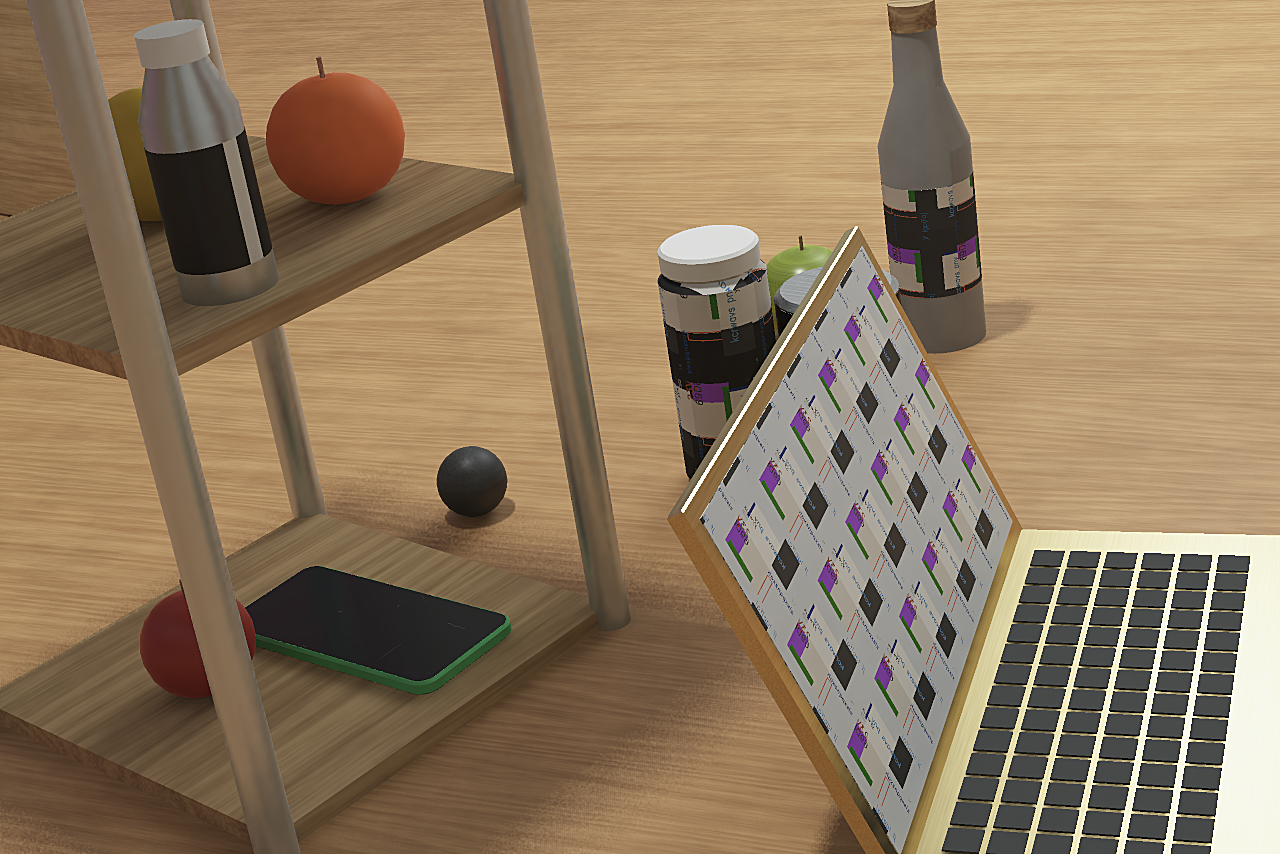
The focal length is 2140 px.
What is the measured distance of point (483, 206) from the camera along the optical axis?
103.4 centimetres

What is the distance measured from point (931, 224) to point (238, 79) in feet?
3.903

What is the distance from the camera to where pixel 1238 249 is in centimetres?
151.0

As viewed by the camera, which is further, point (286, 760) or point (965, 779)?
point (286, 760)

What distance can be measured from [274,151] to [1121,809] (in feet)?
1.641

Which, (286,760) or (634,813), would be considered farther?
(286,760)

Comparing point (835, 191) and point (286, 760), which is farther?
point (835, 191)

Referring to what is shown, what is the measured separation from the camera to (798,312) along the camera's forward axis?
102.6cm

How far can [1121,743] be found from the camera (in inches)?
38.21

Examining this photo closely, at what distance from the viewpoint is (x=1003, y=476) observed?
4.102 ft

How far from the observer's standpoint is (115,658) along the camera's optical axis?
1.182 meters

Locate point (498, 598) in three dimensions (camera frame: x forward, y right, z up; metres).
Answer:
(1.181, -0.078, -0.095)

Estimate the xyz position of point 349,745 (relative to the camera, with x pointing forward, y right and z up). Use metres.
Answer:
(1.066, -0.145, -0.159)

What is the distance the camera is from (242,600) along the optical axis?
122.3 centimetres

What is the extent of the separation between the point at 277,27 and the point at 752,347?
1.476m

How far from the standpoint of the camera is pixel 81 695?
3.775 feet

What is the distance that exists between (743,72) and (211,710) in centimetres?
114.5

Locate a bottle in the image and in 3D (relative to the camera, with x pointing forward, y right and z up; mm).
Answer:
(929, 190), at (1373, 186, 152)
